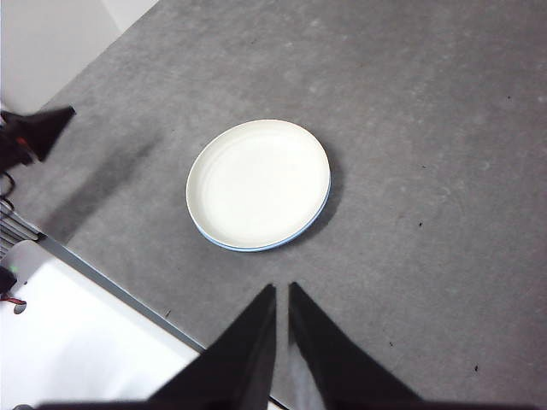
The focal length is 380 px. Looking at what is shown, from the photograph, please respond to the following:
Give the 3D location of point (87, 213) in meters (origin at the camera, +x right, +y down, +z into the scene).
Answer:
(-0.301, 0.014, 0.604)

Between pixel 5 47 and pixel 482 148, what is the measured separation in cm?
137.7

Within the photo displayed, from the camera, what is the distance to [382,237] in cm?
47.3

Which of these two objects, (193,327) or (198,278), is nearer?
(193,327)

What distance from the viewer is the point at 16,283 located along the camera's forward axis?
0.559 meters

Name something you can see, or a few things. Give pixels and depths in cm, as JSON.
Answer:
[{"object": "blue plate", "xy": [318, 211], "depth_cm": 48.3}, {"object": "white plate", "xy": [258, 183], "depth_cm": 54.8}]

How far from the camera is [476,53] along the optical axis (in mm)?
600

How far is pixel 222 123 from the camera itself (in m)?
0.646

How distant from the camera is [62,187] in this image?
2.120 feet

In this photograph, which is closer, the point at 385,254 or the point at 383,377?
the point at 383,377

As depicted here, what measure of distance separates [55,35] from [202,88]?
0.919 metres

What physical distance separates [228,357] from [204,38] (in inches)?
31.97

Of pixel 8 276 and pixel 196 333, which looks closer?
pixel 196 333

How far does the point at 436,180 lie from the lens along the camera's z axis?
498 mm

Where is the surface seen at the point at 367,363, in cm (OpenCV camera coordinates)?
(1.7, 3.2, 7.7)

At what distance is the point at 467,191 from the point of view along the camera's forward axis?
18.90 inches

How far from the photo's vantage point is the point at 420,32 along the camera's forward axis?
65.4 centimetres

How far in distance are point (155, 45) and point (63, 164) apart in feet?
1.050
